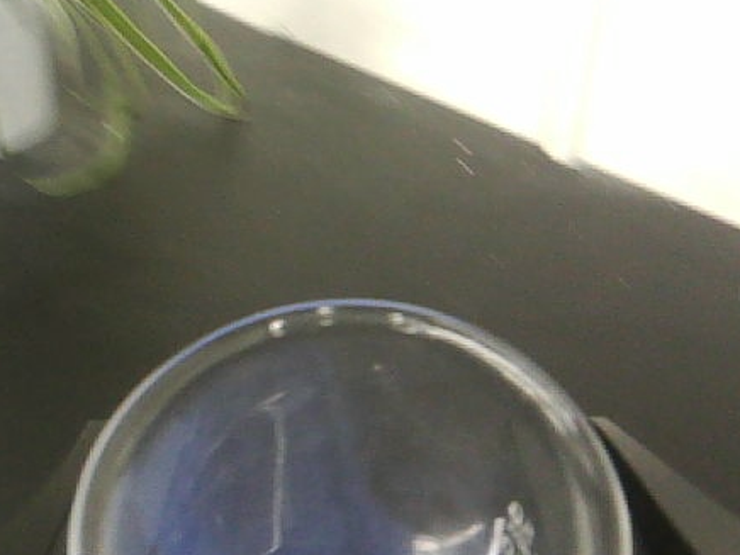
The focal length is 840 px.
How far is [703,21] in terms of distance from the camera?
0.608 meters

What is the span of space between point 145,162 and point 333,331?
0.643 metres

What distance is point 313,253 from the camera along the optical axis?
60.8 centimetres

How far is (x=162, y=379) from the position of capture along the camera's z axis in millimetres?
109

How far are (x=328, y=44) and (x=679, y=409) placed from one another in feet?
1.957

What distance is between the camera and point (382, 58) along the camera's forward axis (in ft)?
2.850

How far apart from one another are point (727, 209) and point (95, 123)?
1.808ft

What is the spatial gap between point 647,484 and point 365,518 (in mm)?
40

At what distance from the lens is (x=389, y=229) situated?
64.2cm

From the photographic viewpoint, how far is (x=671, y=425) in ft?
1.528

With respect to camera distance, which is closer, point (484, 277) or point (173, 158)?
point (484, 277)

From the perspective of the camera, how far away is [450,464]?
0.389 ft

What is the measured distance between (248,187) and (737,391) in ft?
1.292

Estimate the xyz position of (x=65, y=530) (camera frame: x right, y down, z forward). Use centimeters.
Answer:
(-3.3, 2.8, 9.2)

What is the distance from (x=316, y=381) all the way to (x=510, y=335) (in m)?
0.423

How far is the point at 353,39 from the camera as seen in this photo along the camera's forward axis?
2.932 feet

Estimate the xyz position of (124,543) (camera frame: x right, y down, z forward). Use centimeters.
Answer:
(-2.8, 3.0, 9.6)

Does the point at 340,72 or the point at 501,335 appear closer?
the point at 501,335

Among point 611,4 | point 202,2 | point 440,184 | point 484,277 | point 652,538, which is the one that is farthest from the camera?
point 202,2

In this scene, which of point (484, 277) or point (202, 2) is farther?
point (202, 2)

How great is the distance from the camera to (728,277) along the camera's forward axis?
1.967ft

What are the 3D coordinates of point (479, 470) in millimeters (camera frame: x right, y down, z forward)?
(15, 26, 116)

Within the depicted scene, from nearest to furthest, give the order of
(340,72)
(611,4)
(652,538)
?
(652,538) < (611,4) < (340,72)
